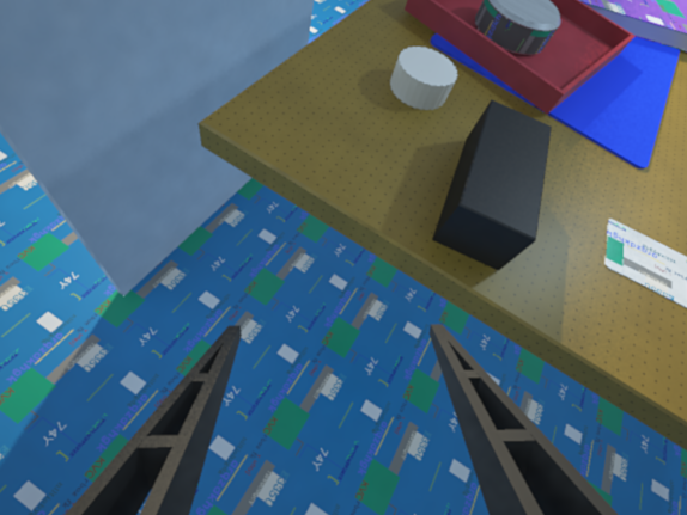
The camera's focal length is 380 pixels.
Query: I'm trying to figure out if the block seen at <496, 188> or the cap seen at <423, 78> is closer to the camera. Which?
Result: block
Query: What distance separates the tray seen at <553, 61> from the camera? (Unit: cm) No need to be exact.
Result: 42
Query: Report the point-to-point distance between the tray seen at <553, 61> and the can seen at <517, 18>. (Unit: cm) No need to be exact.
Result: 8
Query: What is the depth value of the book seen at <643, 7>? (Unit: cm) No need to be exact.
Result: 51
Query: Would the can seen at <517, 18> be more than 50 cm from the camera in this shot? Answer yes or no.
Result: No
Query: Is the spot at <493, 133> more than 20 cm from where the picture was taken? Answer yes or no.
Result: Yes
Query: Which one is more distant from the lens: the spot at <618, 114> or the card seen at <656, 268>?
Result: spot at <618, 114>
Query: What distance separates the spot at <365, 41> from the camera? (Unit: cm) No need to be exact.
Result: 37
